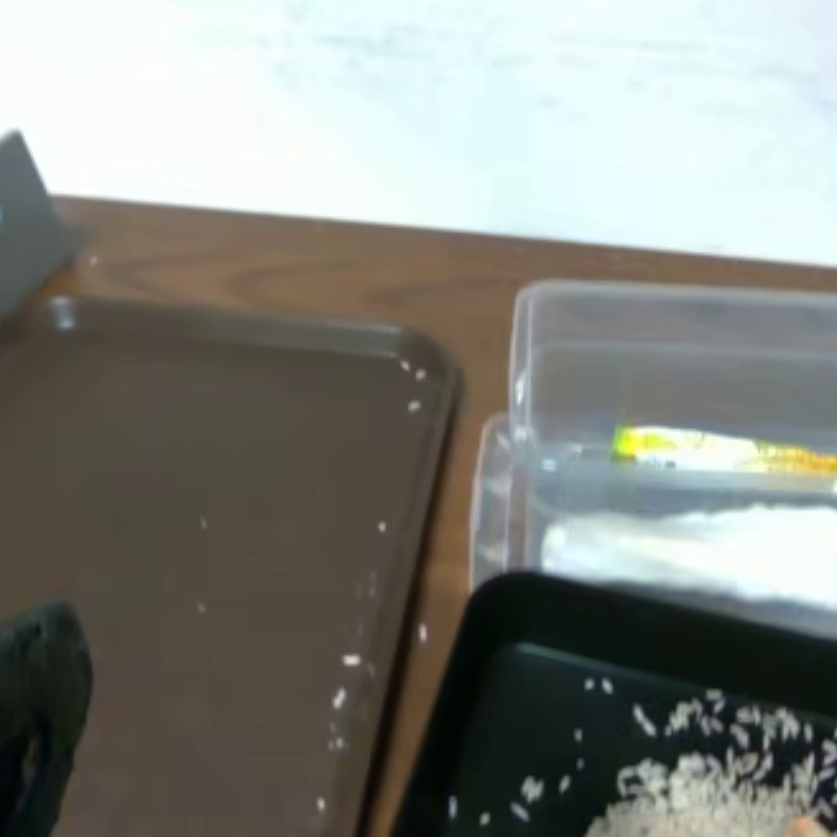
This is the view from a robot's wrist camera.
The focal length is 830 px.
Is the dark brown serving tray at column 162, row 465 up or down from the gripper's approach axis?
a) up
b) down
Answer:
b)
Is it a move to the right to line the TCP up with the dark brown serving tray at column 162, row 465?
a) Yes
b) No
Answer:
b)
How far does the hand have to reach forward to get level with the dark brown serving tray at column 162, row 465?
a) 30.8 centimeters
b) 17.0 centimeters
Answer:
a)
